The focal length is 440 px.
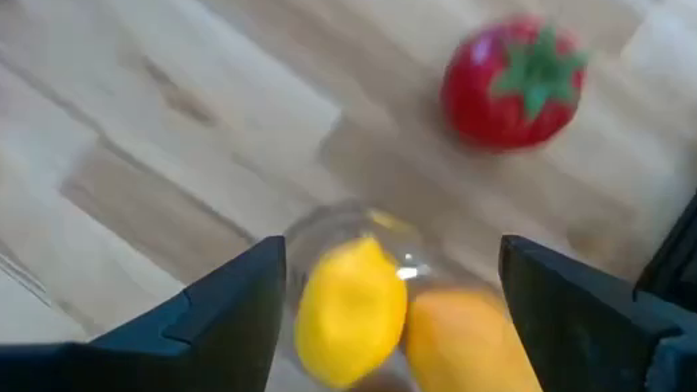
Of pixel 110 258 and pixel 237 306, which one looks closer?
pixel 237 306

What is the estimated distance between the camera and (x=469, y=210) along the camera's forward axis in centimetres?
25.5

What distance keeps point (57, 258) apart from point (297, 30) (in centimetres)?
18.6

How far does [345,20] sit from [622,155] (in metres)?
0.186

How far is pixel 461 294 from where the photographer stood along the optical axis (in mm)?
221

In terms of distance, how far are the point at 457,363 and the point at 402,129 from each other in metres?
0.129

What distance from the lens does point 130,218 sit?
246 mm

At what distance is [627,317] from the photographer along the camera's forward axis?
0.065 metres

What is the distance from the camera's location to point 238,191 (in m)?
0.249

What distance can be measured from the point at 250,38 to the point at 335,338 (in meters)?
0.172

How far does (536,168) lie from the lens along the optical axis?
10.11 inches

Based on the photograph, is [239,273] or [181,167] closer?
[239,273]

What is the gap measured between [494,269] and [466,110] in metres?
0.100

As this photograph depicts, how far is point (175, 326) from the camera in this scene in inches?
2.46

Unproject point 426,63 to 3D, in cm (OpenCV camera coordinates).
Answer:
(4.6, -7.9, 25.4)

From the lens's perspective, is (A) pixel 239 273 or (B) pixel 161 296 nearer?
(A) pixel 239 273

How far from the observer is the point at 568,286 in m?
0.077

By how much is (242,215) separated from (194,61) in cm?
9.3

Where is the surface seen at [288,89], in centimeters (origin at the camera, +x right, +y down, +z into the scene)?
(-3.5, -6.2, 25.1)

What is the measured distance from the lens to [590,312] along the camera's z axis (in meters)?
0.071

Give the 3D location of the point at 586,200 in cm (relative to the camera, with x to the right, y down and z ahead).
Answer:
(14.3, 0.3, 25.8)
